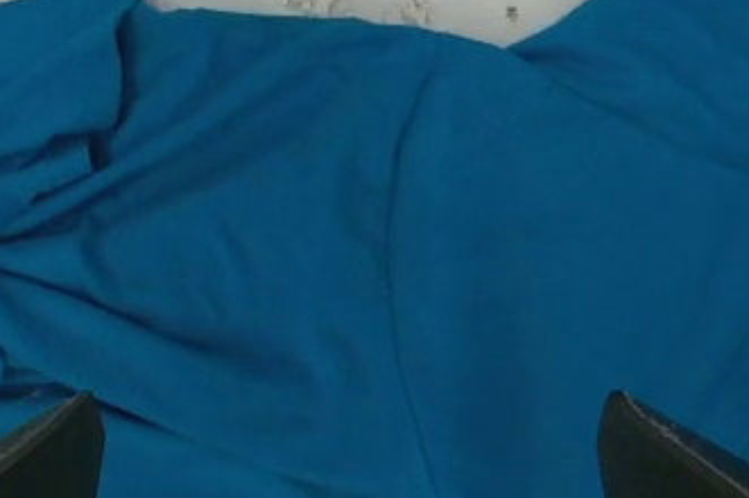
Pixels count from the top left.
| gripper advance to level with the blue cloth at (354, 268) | 6 in |
